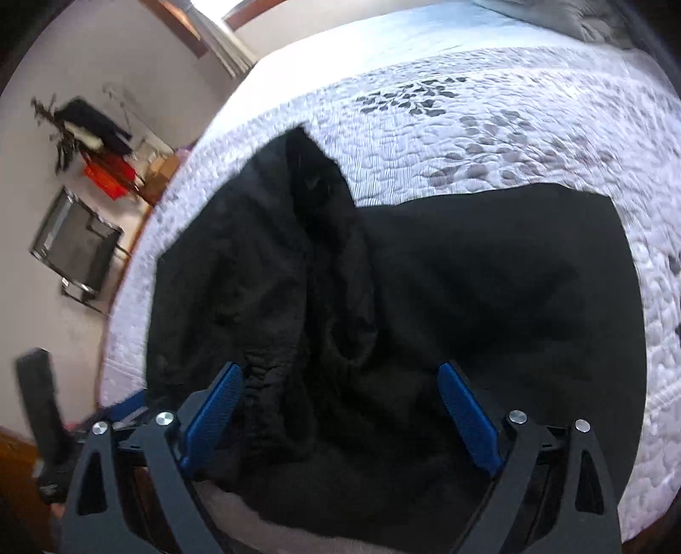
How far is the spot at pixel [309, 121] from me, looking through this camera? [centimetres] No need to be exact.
39 cm
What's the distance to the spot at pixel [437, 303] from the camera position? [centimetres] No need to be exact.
13 cm
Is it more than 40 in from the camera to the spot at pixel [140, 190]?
yes
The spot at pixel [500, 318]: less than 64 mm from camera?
no
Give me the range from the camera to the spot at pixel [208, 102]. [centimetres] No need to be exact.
167 cm
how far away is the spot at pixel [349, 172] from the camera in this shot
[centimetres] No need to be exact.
27 cm
